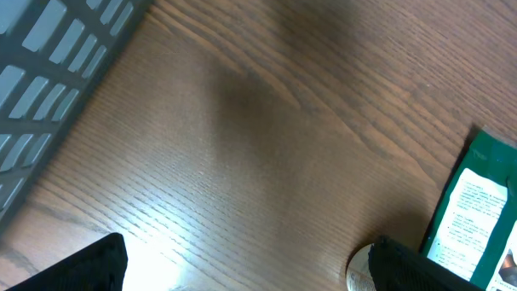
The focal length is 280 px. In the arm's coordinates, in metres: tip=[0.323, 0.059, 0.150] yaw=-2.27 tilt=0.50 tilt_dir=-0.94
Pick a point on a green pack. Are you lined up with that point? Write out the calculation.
Green pack: at (474, 220)
Where the gripper would land: (223, 192)
Offset right in the image ~ 0.244 m
Offset up in the image ~ -0.026 m
Image right, in the arm's axes = (cos(yaw), sin(yaw)) = (cos(-2.27), sin(-2.27)) = (-0.644, -0.765)
Image up, in the arm's axes = (-sin(yaw), cos(yaw)) = (0.765, -0.644)
Move = offset right * image right + offset up * image up = 0.244 * (-0.644, -0.765) + (-0.026) * (0.765, -0.644) = (-0.177, -0.170) m
New position = tip + move = (0.323, 0.059) + (-0.177, -0.170) = (0.146, -0.111) m
Length of the move = sqrt((-0.177)**2 + (-0.170)**2) = 0.245 m
Lined up (within 0.02 m)? 0.245 >= 0.02, so no
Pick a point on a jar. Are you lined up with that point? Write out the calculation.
Jar: at (359, 275)
Where the gripper would land: (223, 192)
Offset right in the image ~ 0.124 m
Offset up in the image ~ -0.073 m
Image right, in the arm's axes = (cos(yaw), sin(yaw)) = (cos(-2.27), sin(-2.27)) = (-0.644, -0.765)
Image up, in the arm's axes = (-sin(yaw), cos(yaw)) = (0.765, -0.644)
Move = offset right * image right + offset up * image up = 0.124 * (-0.644, -0.765) + (-0.073) * (0.765, -0.644) = (-0.136, -0.048) m
New position = tip + move = (0.323, 0.059) + (-0.136, -0.048) = (0.187, 0.011) m
Length of the move = sqrt((-0.136)**2 + (-0.048)**2) = 0.144 m
Lined up (within 0.02 m)? 0.144 >= 0.02, so no
